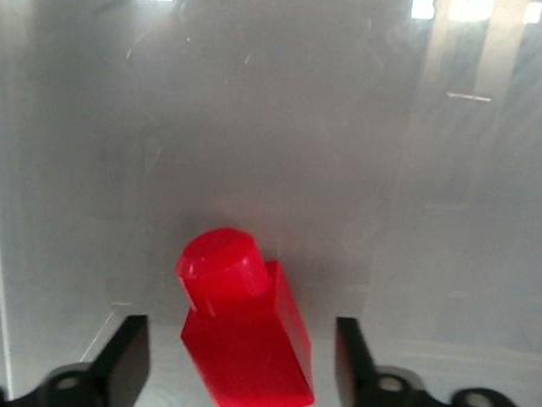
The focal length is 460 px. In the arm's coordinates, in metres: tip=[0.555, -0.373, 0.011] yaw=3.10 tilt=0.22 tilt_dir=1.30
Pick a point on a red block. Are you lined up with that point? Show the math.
Red block: at (242, 348)
Going straight down, the gripper lands at: (240, 355)
Offset right in the image ≈ 0.004 m
Offset up in the image ≈ 0.021 m
Image right, in the arm's axes = (cos(yaw), sin(yaw)) = (cos(3.10), sin(3.10)) = (-0.999, 0.042)
Image up, in the arm's axes = (-sin(yaw), cos(yaw)) = (-0.042, -0.999)
Move = offset right × image right + offset up × image up = 0.004 × (-0.999, 0.042) + 0.021 × (-0.042, -0.999) = (-0.005, -0.021) m
New position = tip + move = (0.555, -0.373) + (-0.005, -0.021) = (0.550, -0.394) m
Distance to move = √((-0.005)² + (-0.021)²) = 0.022 m
Lined up (within 0.02 m)? 0.022 ≥ 0.02, so no
